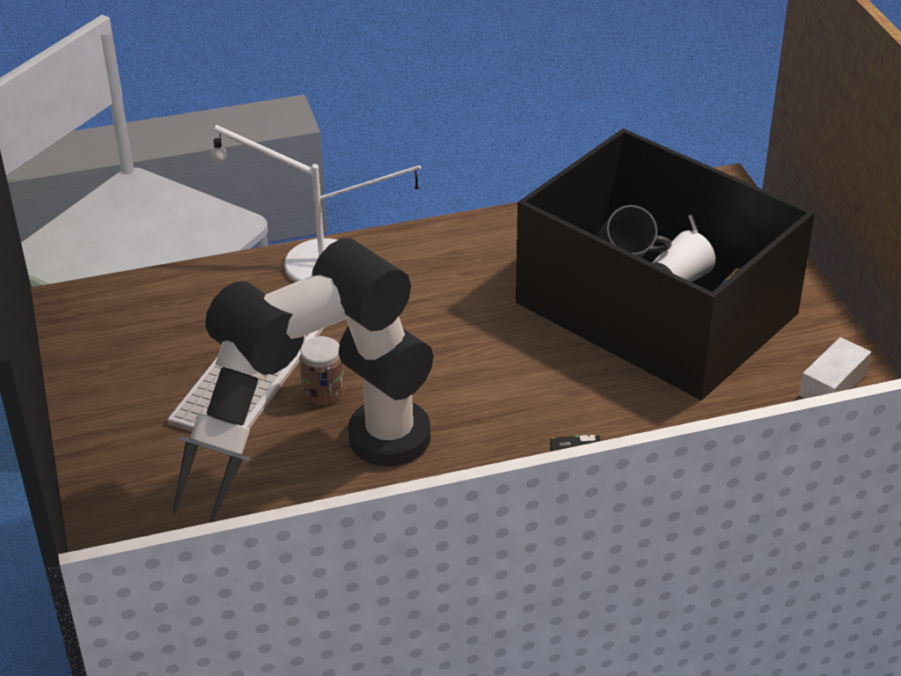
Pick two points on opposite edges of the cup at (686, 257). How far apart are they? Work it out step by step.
True span ≈ 7.7 cm
Edges: (672, 244), (704, 274)
Span in the image = √((704 − 672)² + (274 − 244)²) = 44 px
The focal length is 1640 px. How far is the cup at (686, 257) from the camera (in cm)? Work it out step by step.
Distance from the camera = focal length × true span ÷ span in the image = 1640 × 7.7 ÷ 44 = 287.0 cm
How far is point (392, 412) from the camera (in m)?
2.570
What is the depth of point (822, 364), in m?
2.711
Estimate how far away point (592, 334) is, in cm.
282.4
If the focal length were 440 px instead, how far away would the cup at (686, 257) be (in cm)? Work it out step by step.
Distance from the camera = focal length × true span ÷ span in the image = 440 × 7.7 ÷ 44 = 77.0 cm
